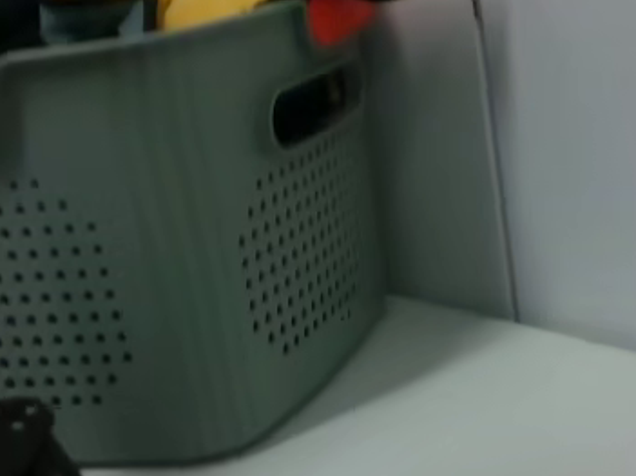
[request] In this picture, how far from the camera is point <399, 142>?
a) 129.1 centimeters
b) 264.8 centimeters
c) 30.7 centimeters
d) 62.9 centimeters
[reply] d
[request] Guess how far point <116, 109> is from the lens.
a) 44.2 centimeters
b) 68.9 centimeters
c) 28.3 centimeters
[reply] a
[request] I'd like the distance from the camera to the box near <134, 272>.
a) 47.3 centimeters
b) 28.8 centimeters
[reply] a
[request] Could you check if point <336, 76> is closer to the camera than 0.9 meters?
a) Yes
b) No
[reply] a
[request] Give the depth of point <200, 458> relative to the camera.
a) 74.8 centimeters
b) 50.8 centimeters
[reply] b
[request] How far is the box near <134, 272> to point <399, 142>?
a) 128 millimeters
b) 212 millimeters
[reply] b
